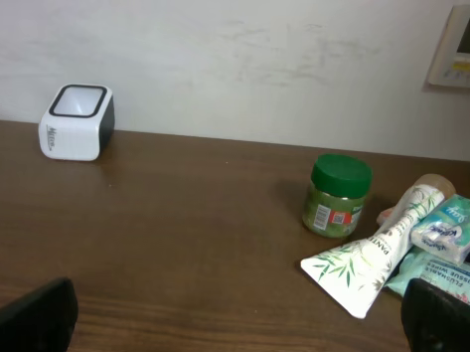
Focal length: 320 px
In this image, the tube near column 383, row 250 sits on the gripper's right.
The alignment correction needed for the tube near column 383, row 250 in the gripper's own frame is 0.143 m right and 0.124 m down.
